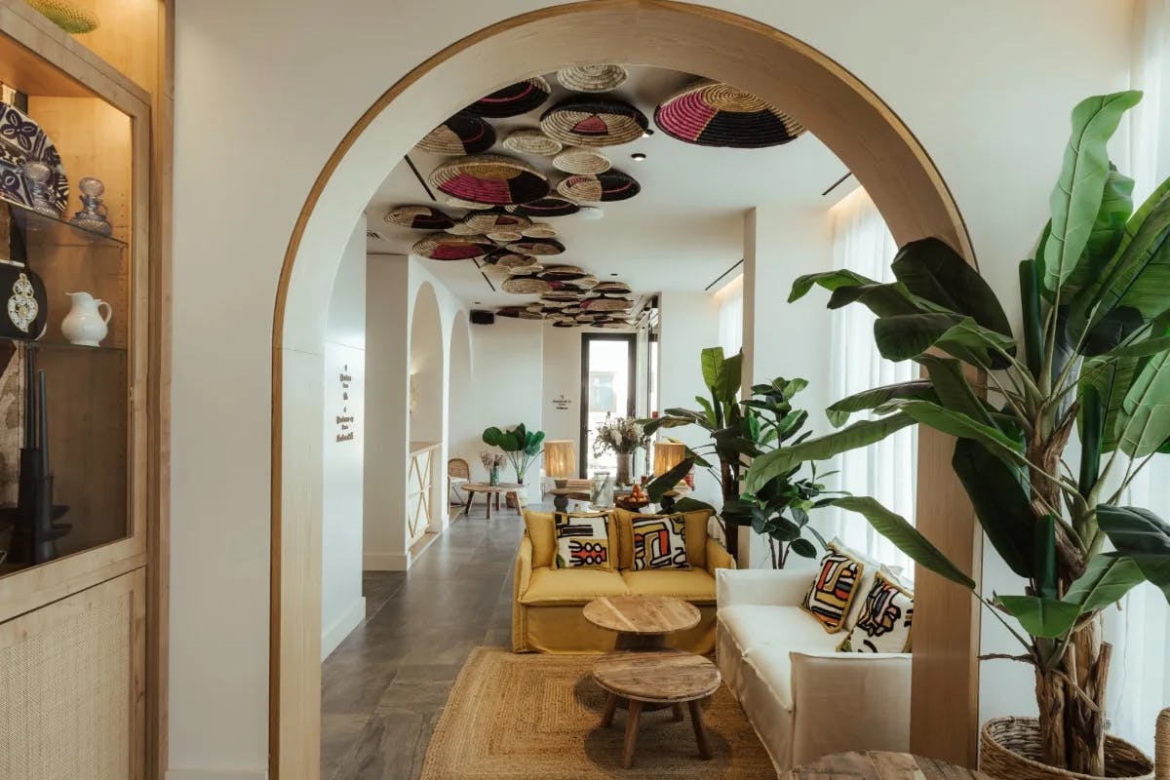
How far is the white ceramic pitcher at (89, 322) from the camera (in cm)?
171.6
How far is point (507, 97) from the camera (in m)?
3.06
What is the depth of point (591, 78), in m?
2.83
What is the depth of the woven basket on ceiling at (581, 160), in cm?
369.7
